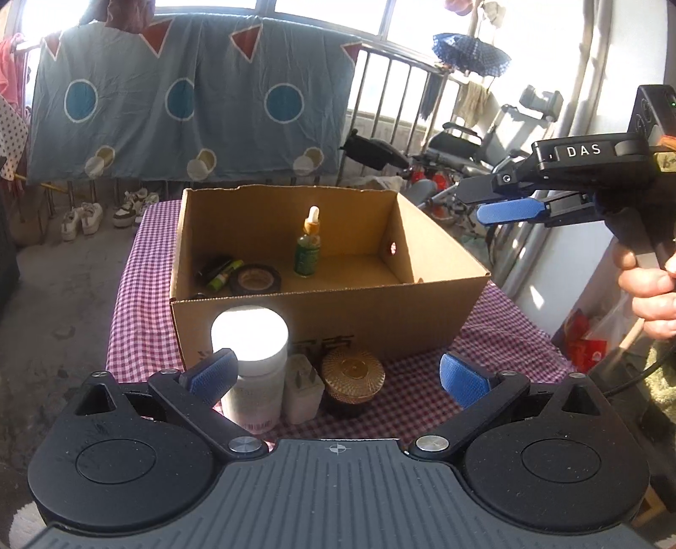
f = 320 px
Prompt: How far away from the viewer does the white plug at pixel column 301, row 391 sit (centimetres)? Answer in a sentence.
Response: The white plug at pixel column 301, row 391 sits 23.2 cm from the camera.

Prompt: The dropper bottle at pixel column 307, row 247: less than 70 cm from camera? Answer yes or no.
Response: yes

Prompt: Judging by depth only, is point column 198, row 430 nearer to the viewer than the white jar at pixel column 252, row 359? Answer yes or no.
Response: yes

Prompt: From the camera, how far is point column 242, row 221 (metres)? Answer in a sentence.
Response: The distance from the camera to point column 242, row 221 is 0.395 m.

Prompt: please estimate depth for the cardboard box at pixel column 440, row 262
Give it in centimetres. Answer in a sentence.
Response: Measured from the camera, the cardboard box at pixel column 440, row 262 is 38.3 cm away.

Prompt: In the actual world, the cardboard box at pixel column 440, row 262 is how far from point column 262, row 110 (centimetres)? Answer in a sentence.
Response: The distance separating the cardboard box at pixel column 440, row 262 and point column 262, row 110 is roughly 138.1 cm.

